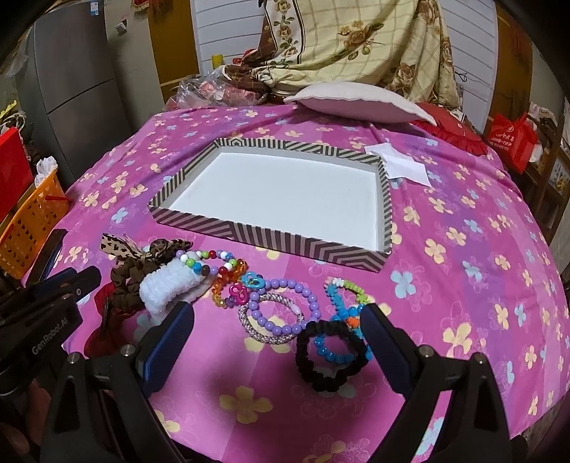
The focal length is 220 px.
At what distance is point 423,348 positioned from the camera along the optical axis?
2.52 inches

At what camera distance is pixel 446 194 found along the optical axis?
331mm

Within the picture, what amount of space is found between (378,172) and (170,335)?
1.248 feet

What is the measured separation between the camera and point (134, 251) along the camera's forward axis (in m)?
0.245

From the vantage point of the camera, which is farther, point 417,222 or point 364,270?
point 417,222

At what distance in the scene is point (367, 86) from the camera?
46.9cm

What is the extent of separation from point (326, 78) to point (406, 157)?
0.591 meters

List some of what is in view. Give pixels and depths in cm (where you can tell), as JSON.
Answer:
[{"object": "striped shallow box", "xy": [271, 242], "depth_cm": 25.2}, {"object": "brown scrunchie", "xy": [127, 285], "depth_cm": 21.4}, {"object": "black scrunchie", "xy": [330, 356], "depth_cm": 17.5}, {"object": "white paper", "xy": [403, 166], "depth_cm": 36.0}, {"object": "pillow", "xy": [356, 103], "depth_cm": 46.2}, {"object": "white fluffy band", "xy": [167, 285]}]

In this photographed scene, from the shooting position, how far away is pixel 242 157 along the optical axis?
41.8 cm

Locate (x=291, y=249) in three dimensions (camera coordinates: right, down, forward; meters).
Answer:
(0.019, 0.007, 0.251)

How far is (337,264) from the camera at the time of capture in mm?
247

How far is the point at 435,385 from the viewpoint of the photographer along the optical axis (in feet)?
0.146

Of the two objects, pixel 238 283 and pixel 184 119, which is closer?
pixel 238 283

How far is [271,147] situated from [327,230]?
22.4cm

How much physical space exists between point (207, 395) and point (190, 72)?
1.543m

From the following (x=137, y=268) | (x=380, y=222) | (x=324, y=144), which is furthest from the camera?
(x=324, y=144)

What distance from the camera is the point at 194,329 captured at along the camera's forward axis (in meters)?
0.204

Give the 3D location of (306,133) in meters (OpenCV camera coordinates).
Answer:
(0.080, -0.278, 0.498)
